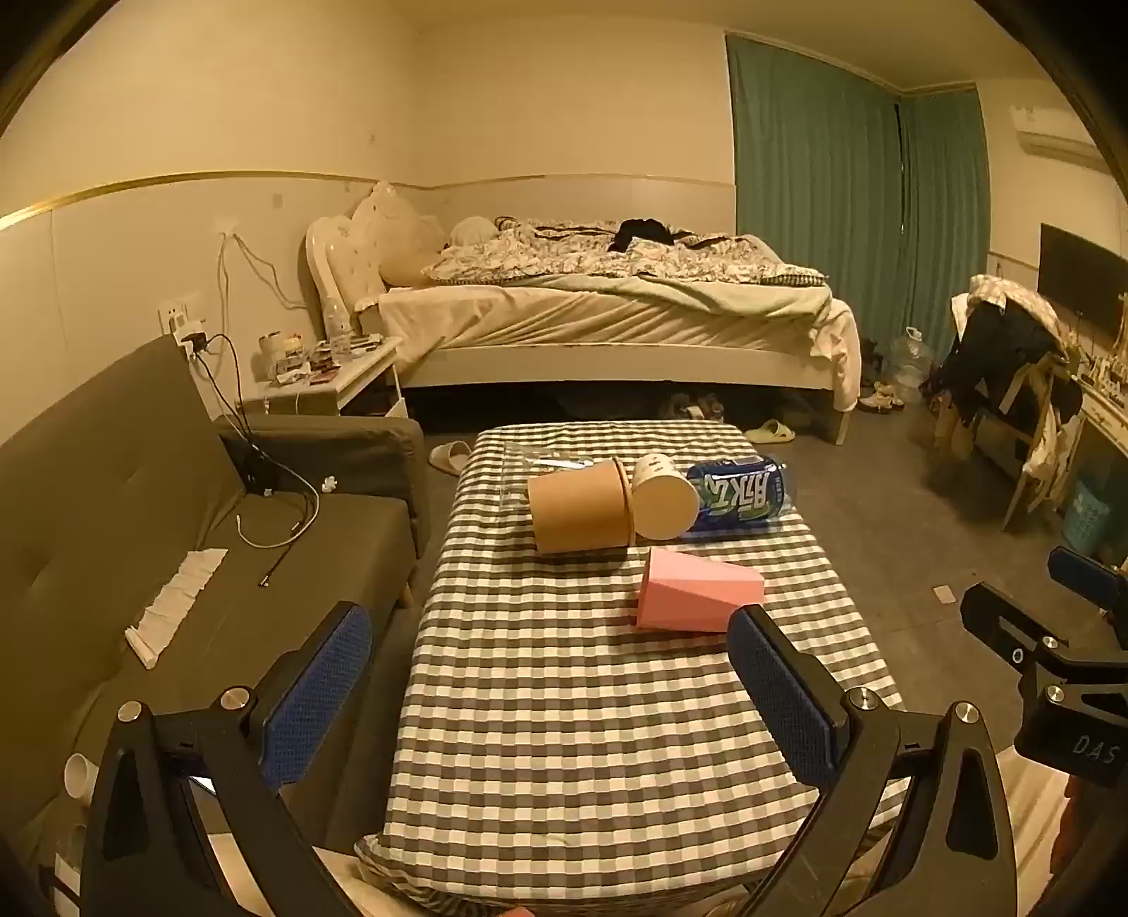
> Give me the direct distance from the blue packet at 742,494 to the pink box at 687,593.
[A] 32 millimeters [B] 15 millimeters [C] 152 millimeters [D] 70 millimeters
C
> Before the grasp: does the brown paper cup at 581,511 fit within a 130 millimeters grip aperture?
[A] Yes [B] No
A
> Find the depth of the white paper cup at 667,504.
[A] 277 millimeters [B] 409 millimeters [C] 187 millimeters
B
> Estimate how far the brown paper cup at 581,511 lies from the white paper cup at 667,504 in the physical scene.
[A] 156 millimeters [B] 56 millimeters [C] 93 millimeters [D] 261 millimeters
C
